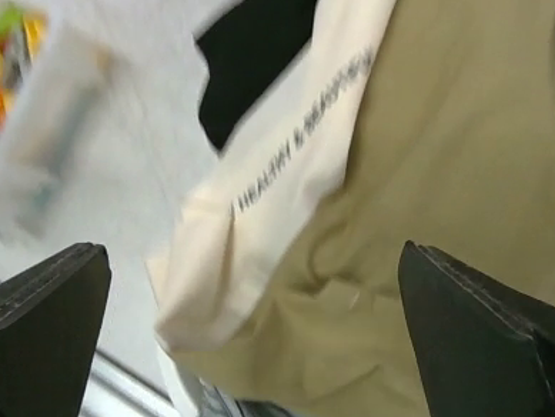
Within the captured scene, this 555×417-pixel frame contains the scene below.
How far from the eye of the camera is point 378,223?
0.24 meters

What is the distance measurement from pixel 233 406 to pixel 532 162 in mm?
183

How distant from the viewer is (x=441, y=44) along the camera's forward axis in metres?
0.24

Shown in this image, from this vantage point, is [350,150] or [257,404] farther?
[257,404]

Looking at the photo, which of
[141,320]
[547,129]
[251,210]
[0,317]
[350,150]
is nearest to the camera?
[0,317]

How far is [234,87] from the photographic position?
0.30 m

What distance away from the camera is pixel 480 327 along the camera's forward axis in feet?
0.32

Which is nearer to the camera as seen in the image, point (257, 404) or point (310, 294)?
point (310, 294)

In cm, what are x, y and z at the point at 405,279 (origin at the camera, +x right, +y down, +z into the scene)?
(3.3, 1.8, 14.8)

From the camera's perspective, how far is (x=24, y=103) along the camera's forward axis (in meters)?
0.37

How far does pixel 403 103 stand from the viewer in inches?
9.70

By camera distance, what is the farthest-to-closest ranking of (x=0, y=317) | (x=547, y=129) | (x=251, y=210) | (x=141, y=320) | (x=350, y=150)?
(x=141, y=320)
(x=251, y=210)
(x=350, y=150)
(x=547, y=129)
(x=0, y=317)

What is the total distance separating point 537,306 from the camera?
0.322 feet

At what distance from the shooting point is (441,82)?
0.24 meters

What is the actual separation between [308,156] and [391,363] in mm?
96

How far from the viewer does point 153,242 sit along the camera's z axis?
0.42 metres

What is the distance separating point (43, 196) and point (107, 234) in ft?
0.21

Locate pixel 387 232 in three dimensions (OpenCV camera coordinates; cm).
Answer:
(4.6, 1.0, 24.0)

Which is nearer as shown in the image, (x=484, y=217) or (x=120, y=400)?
(x=484, y=217)

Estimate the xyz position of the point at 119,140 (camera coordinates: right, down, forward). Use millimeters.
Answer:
(-125, -54, 437)

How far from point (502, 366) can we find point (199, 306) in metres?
0.20

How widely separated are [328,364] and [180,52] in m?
0.28

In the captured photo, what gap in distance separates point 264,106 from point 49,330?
18.5 cm
